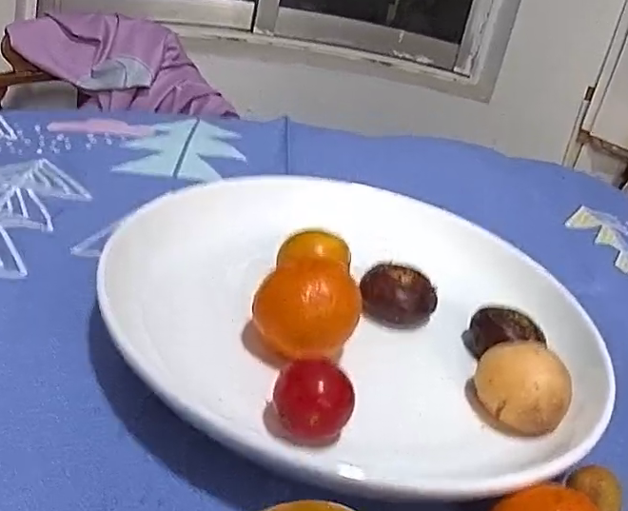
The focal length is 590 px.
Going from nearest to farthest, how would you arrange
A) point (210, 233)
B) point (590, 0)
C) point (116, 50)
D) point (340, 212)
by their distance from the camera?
point (210, 233)
point (340, 212)
point (116, 50)
point (590, 0)

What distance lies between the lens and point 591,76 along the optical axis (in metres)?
1.435

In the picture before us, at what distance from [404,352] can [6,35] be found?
1.029 metres

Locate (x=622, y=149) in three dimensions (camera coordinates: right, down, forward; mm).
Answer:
(878, -348, 1514)

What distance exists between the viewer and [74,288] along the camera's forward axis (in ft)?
0.950

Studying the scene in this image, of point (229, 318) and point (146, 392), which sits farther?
point (229, 318)

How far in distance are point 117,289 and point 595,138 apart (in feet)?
5.155

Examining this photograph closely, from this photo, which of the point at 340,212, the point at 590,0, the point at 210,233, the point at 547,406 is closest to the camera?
the point at 547,406

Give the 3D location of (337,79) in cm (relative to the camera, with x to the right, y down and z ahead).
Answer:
(5.7, -43.3, 138.5)

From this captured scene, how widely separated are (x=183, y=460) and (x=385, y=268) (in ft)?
0.495

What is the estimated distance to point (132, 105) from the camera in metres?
1.005

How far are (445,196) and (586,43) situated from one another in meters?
1.193

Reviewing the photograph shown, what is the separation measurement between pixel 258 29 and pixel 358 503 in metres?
1.366

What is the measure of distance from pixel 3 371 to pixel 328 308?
14.5 cm

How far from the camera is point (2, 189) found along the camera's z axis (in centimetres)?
37.5

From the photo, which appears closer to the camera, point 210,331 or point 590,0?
point 210,331

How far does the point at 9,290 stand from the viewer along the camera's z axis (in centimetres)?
27.8

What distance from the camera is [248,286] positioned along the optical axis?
12.09 inches

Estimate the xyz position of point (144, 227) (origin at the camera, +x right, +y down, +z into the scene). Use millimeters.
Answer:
(-88, -17, 297)

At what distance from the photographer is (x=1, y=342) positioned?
0.797ft

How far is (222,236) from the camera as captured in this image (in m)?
0.335

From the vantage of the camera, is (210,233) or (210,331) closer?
(210,331)

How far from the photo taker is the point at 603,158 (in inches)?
60.94
